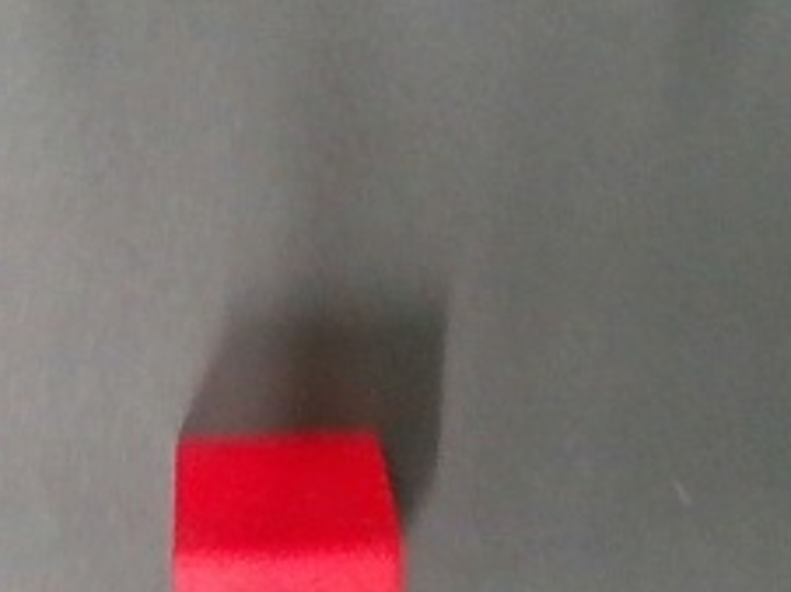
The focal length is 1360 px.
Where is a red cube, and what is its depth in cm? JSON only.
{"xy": [288, 534], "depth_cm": 20.6}
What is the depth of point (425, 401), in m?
0.23
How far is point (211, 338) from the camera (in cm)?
22.5
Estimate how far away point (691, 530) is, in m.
0.25
